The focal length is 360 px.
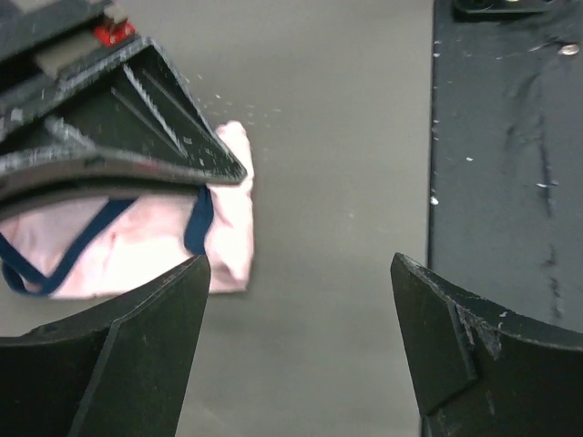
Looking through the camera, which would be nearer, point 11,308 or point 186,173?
point 186,173

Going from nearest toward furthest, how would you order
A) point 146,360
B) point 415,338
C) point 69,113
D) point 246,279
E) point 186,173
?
point 146,360
point 415,338
point 69,113
point 186,173
point 246,279

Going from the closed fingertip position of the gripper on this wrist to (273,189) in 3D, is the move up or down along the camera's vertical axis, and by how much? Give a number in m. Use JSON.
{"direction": "up", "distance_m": 0.037}

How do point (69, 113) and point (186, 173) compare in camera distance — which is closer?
point (69, 113)

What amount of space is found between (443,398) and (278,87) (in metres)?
0.207

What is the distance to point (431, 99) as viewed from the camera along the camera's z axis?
0.224 m

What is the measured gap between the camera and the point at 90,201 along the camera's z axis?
0.223m

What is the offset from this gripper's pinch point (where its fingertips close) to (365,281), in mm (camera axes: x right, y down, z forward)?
(37, 15, 46)

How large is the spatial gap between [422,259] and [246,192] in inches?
4.12

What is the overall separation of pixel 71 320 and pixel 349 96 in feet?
0.663

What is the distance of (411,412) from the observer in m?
0.173

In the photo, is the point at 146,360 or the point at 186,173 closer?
the point at 146,360

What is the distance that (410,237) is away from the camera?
0.199 metres

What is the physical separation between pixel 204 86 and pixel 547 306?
0.245 m

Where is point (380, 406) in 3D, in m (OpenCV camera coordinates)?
(0.042, 0.093, 0.176)

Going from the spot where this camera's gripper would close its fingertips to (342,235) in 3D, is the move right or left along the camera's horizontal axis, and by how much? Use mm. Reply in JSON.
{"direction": "right", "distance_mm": 26}

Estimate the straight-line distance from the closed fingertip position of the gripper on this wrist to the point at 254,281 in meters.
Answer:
0.061

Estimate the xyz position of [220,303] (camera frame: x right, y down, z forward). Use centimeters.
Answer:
(-4.3, 4.8, 20.1)

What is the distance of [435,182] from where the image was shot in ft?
0.676

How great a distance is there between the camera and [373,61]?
237 millimetres

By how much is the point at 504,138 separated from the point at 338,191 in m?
0.102

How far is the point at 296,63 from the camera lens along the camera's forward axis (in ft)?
0.803

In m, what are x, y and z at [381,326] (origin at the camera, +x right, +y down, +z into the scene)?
(0.045, 0.057, 0.187)

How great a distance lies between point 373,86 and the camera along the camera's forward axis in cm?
23.2

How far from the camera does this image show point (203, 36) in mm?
262

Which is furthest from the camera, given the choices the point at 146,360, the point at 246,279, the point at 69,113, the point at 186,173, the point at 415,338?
the point at 246,279

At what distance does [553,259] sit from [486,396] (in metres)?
0.145
